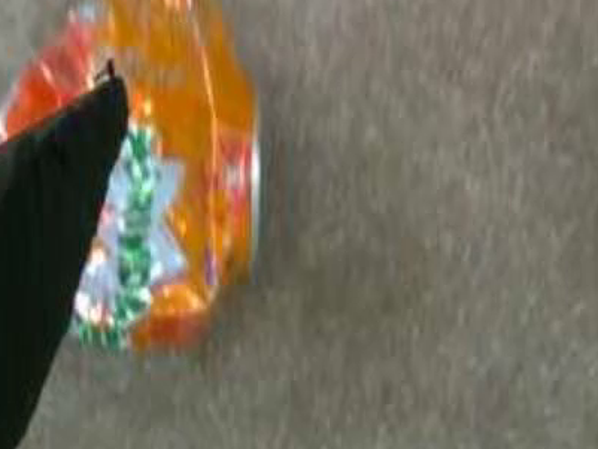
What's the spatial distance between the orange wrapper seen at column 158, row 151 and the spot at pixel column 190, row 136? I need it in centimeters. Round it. 1 centimeter
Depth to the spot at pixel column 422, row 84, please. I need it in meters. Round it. 0.25 meters
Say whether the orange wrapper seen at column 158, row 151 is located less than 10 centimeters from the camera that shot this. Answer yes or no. no
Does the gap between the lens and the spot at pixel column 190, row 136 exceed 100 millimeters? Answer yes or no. yes
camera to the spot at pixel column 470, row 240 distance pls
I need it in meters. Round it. 0.24 meters
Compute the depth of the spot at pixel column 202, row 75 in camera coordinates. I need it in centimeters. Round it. 21 centimeters
